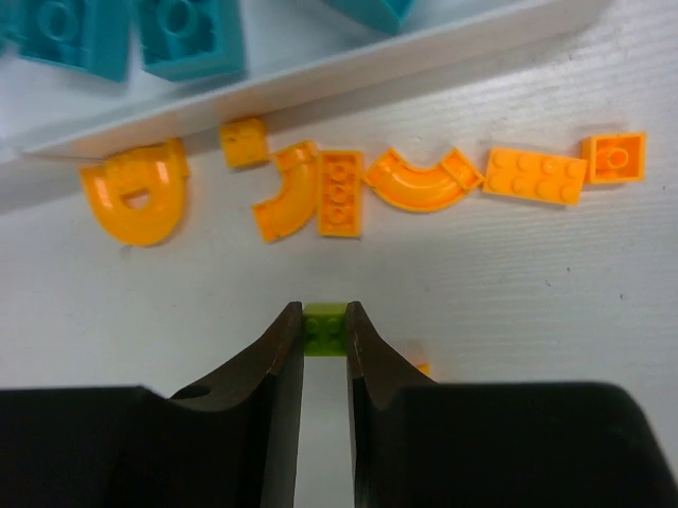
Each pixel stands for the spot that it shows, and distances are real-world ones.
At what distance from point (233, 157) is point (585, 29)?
0.437ft

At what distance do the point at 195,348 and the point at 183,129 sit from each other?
9.9 cm

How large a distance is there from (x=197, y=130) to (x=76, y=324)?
119mm

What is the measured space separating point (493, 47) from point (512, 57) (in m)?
0.01

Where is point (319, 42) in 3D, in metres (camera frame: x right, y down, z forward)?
(-0.008, -0.081, 0.157)

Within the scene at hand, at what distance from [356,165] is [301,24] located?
2.28 inches

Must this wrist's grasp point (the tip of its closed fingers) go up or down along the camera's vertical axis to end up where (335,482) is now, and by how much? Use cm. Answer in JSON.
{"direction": "down", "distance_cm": 8.5}

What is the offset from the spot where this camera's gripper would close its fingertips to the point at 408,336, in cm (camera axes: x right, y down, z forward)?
(3.3, 1.3, 2.4)

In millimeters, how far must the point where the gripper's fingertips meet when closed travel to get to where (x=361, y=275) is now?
30

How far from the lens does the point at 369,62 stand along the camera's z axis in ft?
0.43

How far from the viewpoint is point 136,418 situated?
0.03 metres

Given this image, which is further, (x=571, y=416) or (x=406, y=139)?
(x=406, y=139)

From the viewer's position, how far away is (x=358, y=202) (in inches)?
6.24

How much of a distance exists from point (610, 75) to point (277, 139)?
4.83 inches

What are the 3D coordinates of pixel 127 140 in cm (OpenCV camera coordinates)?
(-8.3, -4.6, 16.2)

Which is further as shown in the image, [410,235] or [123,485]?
[410,235]

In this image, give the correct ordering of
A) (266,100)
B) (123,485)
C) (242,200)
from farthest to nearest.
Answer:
(242,200) → (266,100) → (123,485)

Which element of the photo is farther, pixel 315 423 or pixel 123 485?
pixel 315 423

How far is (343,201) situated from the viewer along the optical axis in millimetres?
161

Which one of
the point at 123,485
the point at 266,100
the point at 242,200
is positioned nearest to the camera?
the point at 123,485

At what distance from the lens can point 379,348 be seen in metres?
0.10

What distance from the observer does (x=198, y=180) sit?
181mm

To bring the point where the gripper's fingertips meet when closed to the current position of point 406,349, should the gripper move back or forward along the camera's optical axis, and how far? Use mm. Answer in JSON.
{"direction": "forward", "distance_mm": 25}

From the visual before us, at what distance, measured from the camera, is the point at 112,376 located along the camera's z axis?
209mm

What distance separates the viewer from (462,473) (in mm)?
30

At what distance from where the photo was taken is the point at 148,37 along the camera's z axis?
14.7 centimetres

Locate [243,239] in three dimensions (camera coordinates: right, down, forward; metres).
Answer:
(-0.042, -0.008, 0.181)
